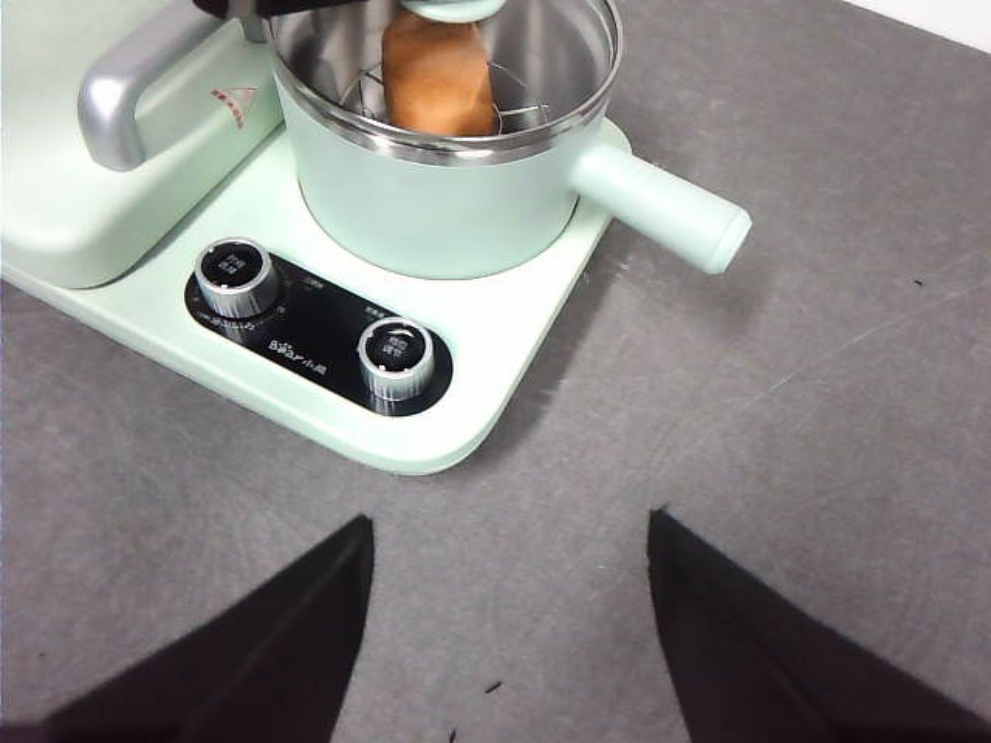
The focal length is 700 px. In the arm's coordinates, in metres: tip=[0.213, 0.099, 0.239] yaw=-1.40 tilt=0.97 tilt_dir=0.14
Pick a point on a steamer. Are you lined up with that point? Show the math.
Steamer: pixel (449, 203)
Going straight down, the gripper lands at: (483, 724)
Offset right in the image ≈ -0.022 m
Offset up in the image ≈ 0.189 m
Image right, in the arm's axes = (cos(yaw), sin(yaw)) = (cos(-1.40), sin(-1.40)) = (0.170, -0.985)
Image up, in the arm's axes = (-sin(yaw), cos(yaw)) = (0.985, 0.170)
Move = offset right * image right + offset up * image up = -0.022 * (0.170, -0.985) + 0.189 * (0.985, 0.170) = (0.182, 0.054) m
Goal = tip + move = (0.213, 0.099) + (0.182, 0.054) = (0.395, 0.153) m
Length of the move = sqrt(0.182^2 + 0.054^2) = 0.190 m
Lined up (within 0.02 m)? 0.190 >= 0.02, so no
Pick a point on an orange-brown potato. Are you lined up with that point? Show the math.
Orange-brown potato: pixel (440, 76)
Going straight down, the gripper lands at: (483, 724)
Offset right in the image ≈ -0.028 m
Offset up in the image ≈ 0.233 m
Image right, in the arm's axes = (cos(yaw), sin(yaw)) = (cos(-1.40), sin(-1.40)) = (0.170, -0.985)
Image up, in the arm's axes = (-sin(yaw), cos(yaw)) = (0.985, 0.170)
Move = offset right * image right + offset up * image up = -0.028 * (0.170, -0.985) + 0.233 * (0.985, 0.170) = (0.225, 0.067) m
Goal = tip + move = (0.213, 0.099) + (0.225, 0.067) = (0.438, 0.166) m
Length of the move = sqrt(0.225^2 + 0.067^2) = 0.235 m
Lined up (within 0.02 m)? 0.235 >= 0.02, so no
